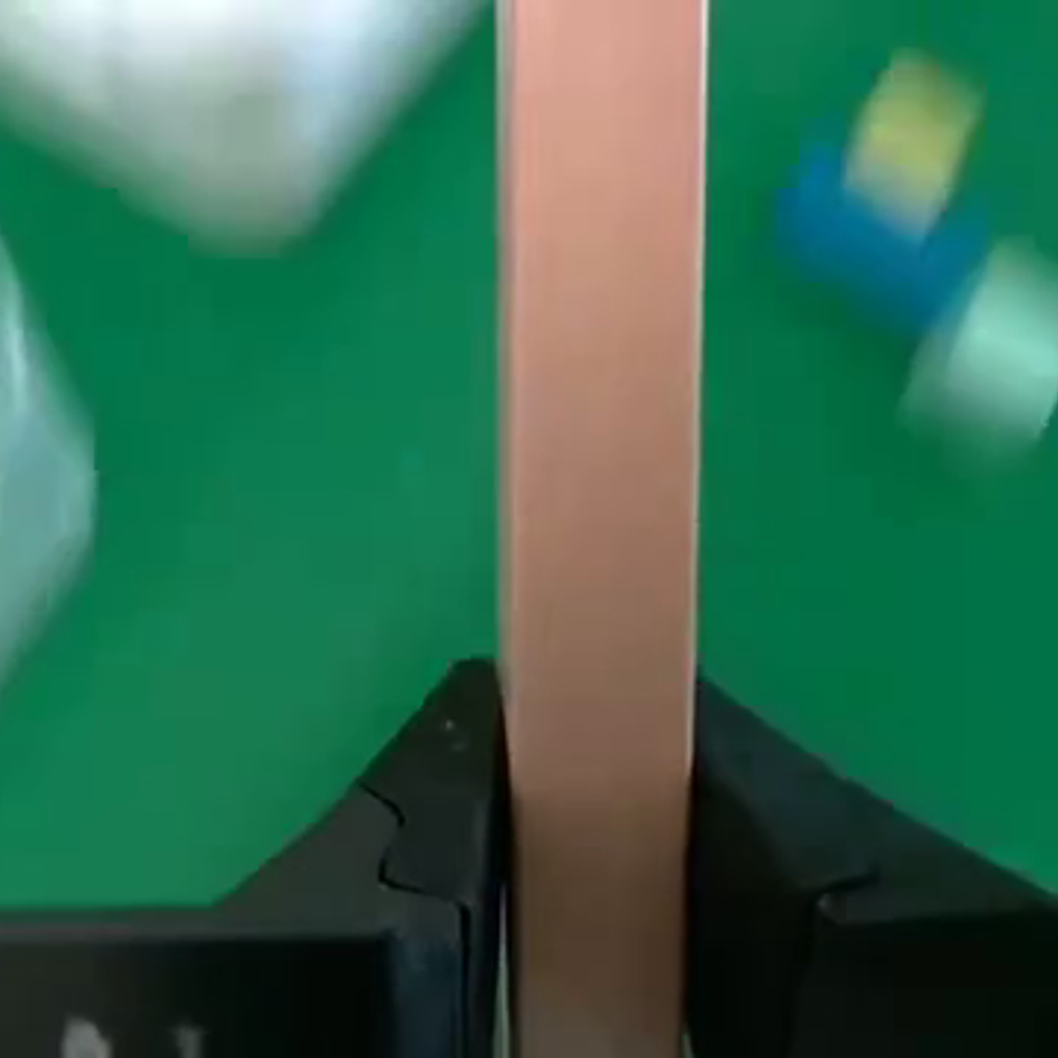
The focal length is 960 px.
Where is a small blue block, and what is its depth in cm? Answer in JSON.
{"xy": [903, 268], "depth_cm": 27.6}
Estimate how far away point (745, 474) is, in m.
0.261
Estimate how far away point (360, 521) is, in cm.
24.9
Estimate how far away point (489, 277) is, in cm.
26.5
